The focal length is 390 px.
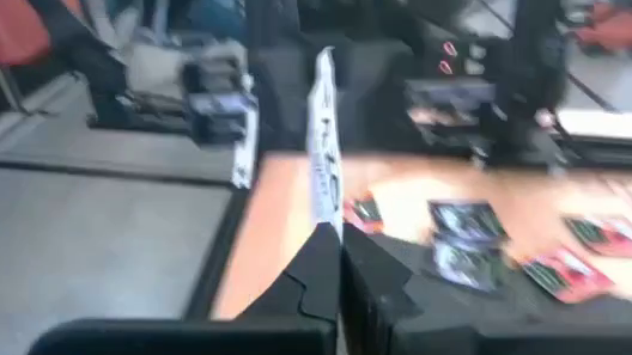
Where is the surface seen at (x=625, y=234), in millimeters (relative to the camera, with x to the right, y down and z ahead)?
(348, 65, 454)

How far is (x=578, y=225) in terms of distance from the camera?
462mm

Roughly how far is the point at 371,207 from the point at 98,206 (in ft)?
4.957

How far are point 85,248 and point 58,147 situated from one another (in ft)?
2.775

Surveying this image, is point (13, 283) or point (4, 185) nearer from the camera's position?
point (13, 283)

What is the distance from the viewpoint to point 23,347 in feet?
3.578

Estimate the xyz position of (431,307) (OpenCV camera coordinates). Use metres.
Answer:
(0.018, 0.021, 0.062)

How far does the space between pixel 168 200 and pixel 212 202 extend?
196 mm

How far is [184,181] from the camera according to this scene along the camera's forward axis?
178.3 cm

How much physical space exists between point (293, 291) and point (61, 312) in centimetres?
144.9

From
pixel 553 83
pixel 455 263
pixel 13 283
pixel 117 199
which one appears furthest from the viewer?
pixel 117 199

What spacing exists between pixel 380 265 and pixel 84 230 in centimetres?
170.5

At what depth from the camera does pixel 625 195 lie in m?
0.516

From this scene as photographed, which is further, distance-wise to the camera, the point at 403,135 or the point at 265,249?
the point at 403,135

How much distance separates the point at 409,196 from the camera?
0.500m

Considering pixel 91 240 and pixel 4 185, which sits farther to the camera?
pixel 4 185

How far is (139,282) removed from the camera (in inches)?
51.26

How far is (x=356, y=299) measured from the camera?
7.5 cm

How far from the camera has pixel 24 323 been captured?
3.786 ft

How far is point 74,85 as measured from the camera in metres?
2.599

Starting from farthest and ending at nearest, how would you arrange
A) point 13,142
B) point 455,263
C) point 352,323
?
point 13,142
point 455,263
point 352,323

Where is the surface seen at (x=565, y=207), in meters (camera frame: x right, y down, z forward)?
(0.307, 0.037, 0.494)

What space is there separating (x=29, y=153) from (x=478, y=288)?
2251mm
